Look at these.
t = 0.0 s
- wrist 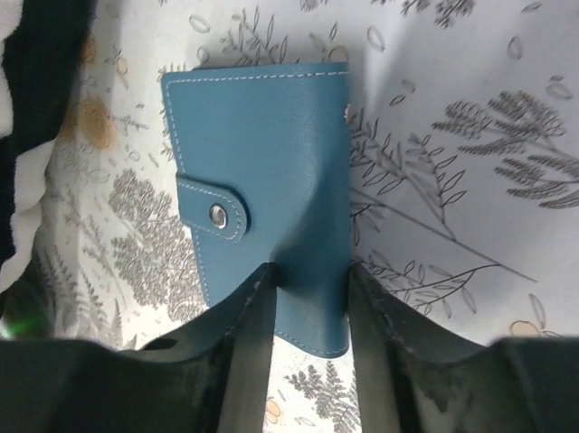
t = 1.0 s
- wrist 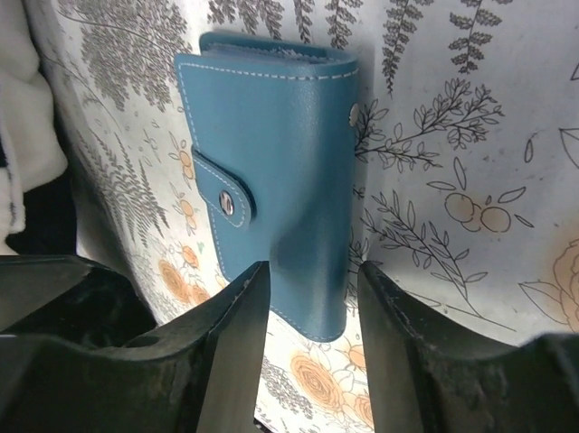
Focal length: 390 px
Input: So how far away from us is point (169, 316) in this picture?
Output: About 368 mm.
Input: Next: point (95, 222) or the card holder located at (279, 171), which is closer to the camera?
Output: Closer: the card holder located at (279, 171)
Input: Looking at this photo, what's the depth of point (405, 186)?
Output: 123 mm.
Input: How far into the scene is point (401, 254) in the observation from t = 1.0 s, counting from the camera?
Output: About 136 mm from the camera.
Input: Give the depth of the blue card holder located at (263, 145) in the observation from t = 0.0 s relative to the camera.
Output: Maybe 129 mm.
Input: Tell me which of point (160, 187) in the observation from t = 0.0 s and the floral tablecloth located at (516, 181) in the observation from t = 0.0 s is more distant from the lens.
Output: Point (160, 187) in the observation from t = 0.0 s is farther.
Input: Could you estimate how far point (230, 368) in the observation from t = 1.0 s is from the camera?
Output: I'd estimate 82 mm.
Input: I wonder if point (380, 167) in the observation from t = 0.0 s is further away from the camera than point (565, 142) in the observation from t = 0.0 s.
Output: yep
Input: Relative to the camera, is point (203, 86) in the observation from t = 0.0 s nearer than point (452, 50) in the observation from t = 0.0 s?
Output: nope
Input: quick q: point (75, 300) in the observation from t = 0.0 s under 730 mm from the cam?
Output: yep
